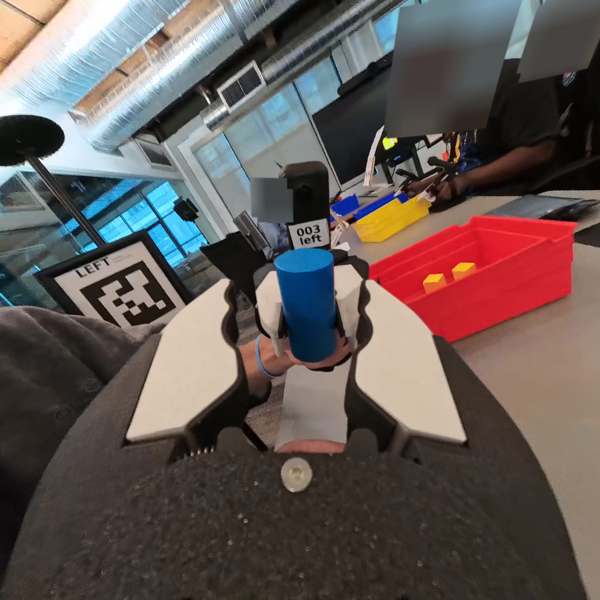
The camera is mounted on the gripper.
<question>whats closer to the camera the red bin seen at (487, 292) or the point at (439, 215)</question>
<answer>red bin seen at (487, 292)</answer>
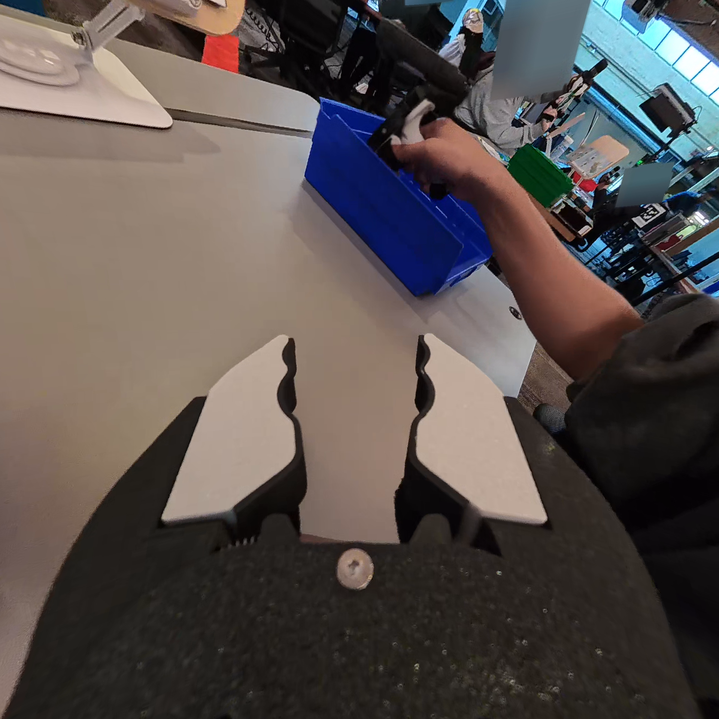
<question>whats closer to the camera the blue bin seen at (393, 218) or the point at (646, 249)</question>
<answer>blue bin seen at (393, 218)</answer>
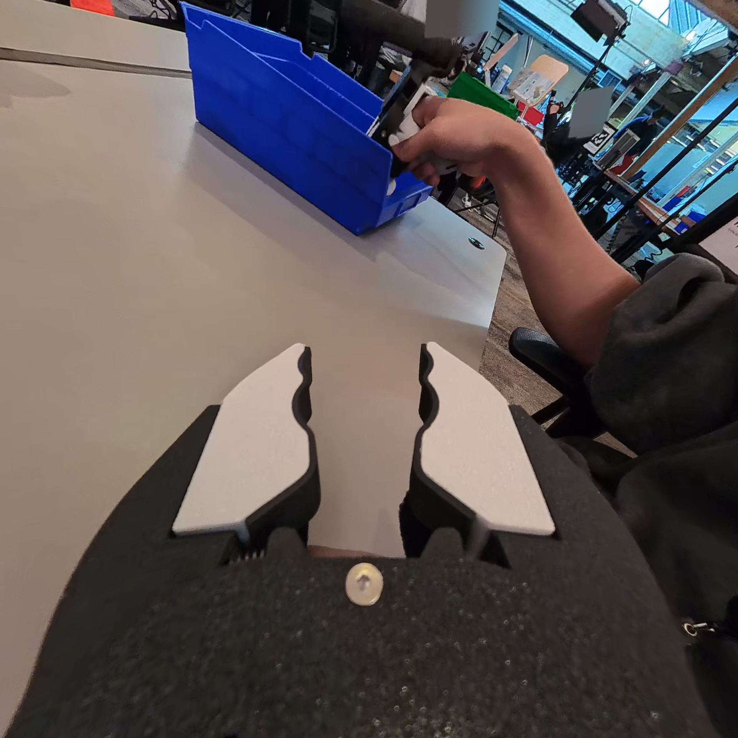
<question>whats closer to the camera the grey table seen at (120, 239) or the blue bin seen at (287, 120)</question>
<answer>grey table</answer>
